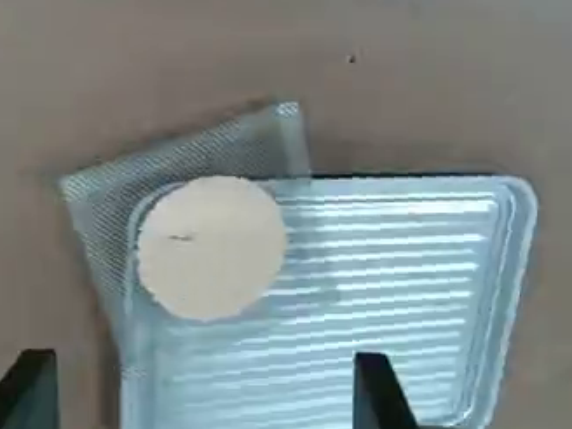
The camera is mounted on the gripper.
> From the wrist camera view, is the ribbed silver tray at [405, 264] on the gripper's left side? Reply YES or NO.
NO.
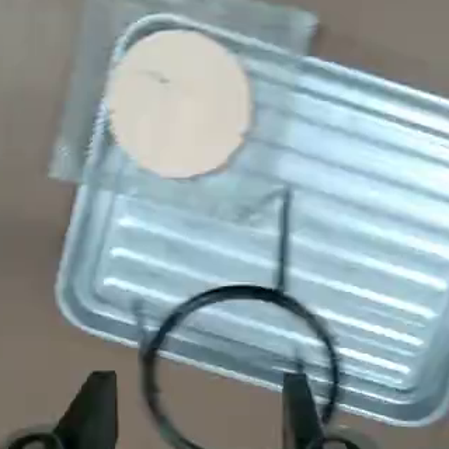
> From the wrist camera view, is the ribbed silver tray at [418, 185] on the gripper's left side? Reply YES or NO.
NO.
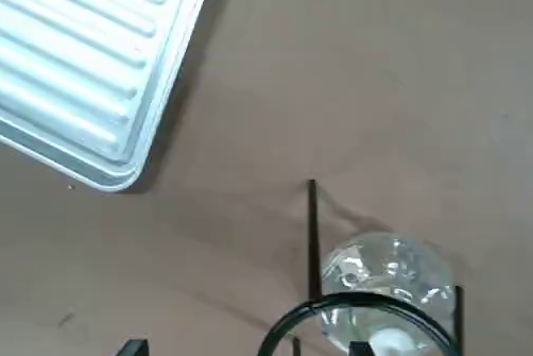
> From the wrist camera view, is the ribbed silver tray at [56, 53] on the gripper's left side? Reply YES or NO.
YES.
